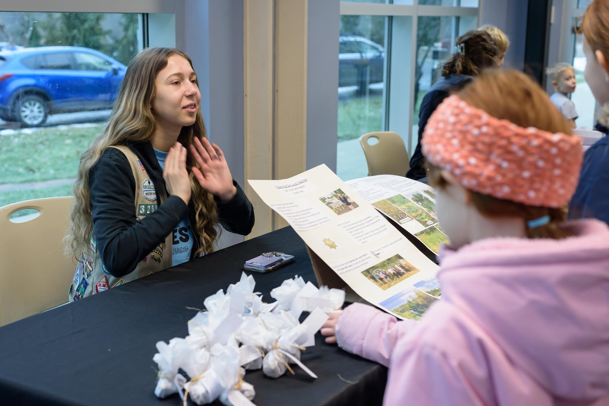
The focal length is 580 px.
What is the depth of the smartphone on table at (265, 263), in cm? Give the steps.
Edge pixels: (243, 267), (294, 256)
Real size: about 14.0 cm
Size in pixels = sqrt((294 - 243)^2 + (267 - 256)^2) = 52 px
Distance = focal length * real size / size in pixels = 580 * 14.0 / 52 = 156.2 cm
